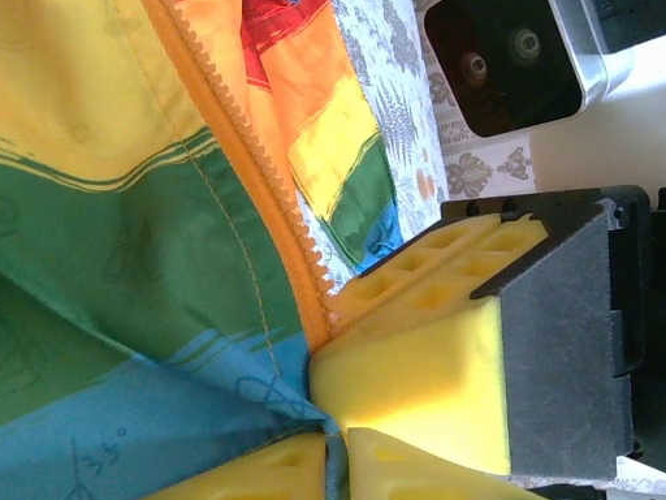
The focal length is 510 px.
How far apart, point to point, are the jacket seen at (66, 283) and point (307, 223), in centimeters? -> 25.4 cm.
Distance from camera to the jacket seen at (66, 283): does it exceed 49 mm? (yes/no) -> Yes.
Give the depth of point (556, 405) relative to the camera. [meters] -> 0.100 m.
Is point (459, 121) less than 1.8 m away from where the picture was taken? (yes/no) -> Yes.
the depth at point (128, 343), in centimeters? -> 8.9 cm.
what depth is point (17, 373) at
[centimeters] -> 8.2 cm.
